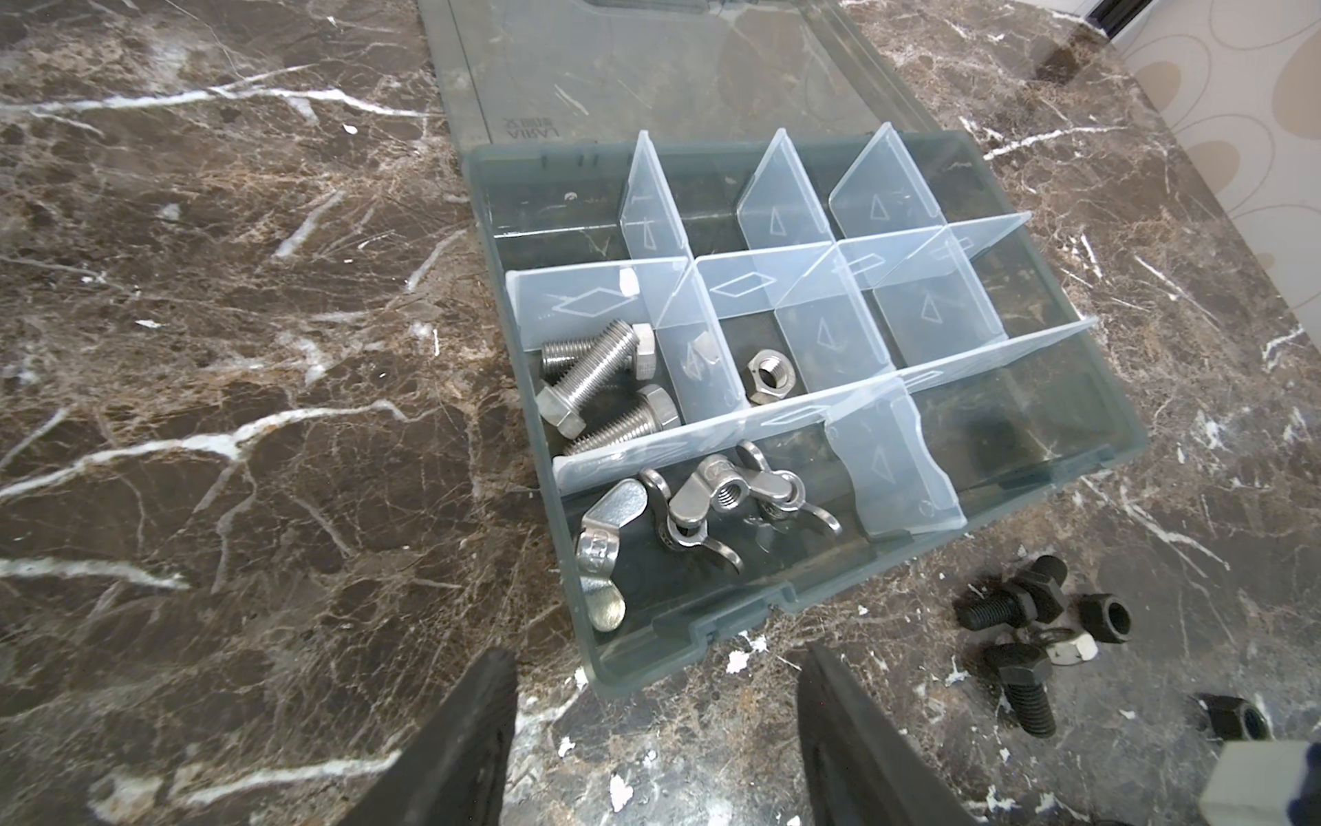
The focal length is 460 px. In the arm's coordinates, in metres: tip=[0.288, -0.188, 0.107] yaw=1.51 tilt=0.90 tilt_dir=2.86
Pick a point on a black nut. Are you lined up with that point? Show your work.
Black nut: at (1103, 615)
Spot straight below the gripper: (609, 656)
Offset right in the image: about 0.265 m
Offset up in the image: about 0.010 m
Image right, in the arm's axes = (cos(yaw), sin(yaw)) = (cos(1.51), sin(1.51)) = (0.061, 0.998)
Image up, in the arm's axes = (-sin(yaw), cos(yaw)) = (-0.998, 0.061)
Move = offset right * image right + offset up * image up = 0.265 * (0.061, 0.998) + 0.010 * (-0.998, 0.061) = (0.006, 0.265) m
Goal = tip + move = (0.288, -0.188) + (0.006, 0.265) = (0.294, 0.077) m
Length of the move = sqrt(0.006^2 + 0.265^2) = 0.265 m
Lined up (within 0.02 m)? 0.265 >= 0.02, so no
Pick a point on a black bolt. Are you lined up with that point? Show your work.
Black bolt: at (1020, 663)
Spot straight below the gripper: (609, 656)
Offset right in the image: about 0.195 m
Offset up in the image: about -0.009 m
Image right, in the arm's axes = (cos(yaw), sin(yaw)) = (cos(1.51), sin(1.51)) = (0.061, 0.998)
Image up, in the arm's axes = (-sin(yaw), cos(yaw)) = (-0.998, 0.061)
Move = offset right * image right + offset up * image up = 0.195 * (0.061, 0.998) + (-0.009) * (-0.998, 0.061) = (0.021, 0.194) m
Goal = tip + move = (0.288, -0.188) + (0.021, 0.194) = (0.309, 0.006) m
Length of the move = sqrt(0.021^2 + 0.194^2) = 0.195 m
Lined up (within 0.02 m)? 0.195 >= 0.02, so no
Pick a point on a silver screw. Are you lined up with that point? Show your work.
Silver screw: at (561, 397)
Spot straight below the gripper: (609, 656)
Offset right in the image: about -0.018 m
Offset up in the image: about 0.087 m
Image right, in the arm's axes = (cos(yaw), sin(yaw)) = (cos(1.51), sin(1.51)) = (0.061, 0.998)
Image up, in the arm's axes = (-sin(yaw), cos(yaw)) = (-0.998, 0.061)
Move = offset right * image right + offset up * image up = -0.018 * (0.061, 0.998) + 0.087 * (-0.998, 0.061) = (-0.088, -0.013) m
Goal = tip + move = (0.288, -0.188) + (-0.088, -0.013) = (0.200, -0.201) m
Length of the move = sqrt((-0.088)^2 + (-0.013)^2) = 0.089 m
Lined up (within 0.02 m)? 0.089 >= 0.02, so no
